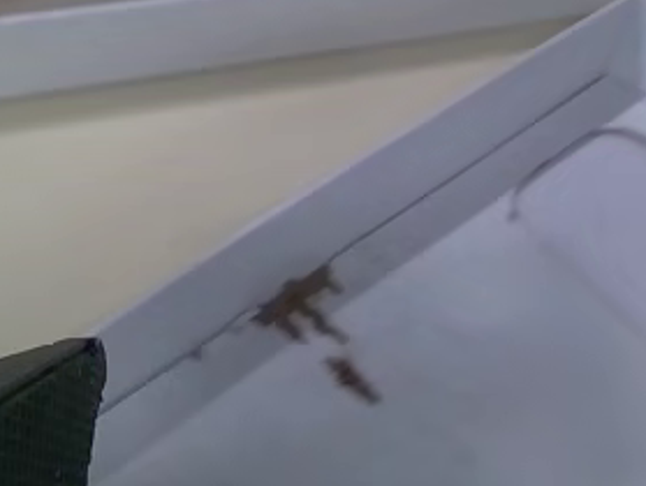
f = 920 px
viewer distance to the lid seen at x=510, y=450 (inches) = 7
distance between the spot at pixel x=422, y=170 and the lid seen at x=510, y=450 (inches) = 3
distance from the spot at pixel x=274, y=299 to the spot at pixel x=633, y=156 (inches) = 4
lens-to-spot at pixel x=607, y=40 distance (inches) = 9
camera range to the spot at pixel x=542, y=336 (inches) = 8
